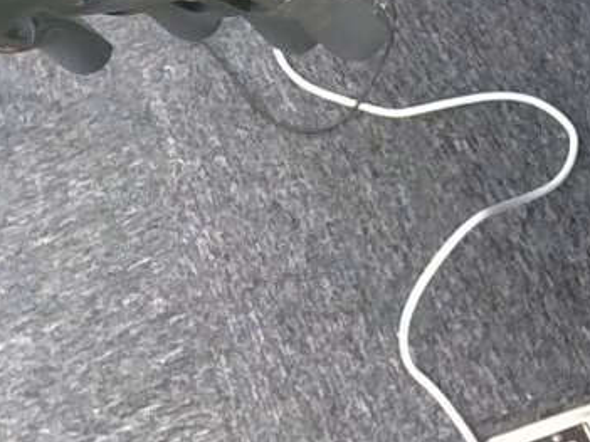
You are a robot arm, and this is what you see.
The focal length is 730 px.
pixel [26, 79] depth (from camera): 0.829m
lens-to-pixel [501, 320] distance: 0.624m
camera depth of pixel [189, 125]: 0.761m
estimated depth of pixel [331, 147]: 0.720m
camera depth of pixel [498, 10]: 0.751m
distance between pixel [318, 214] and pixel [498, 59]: 0.226m
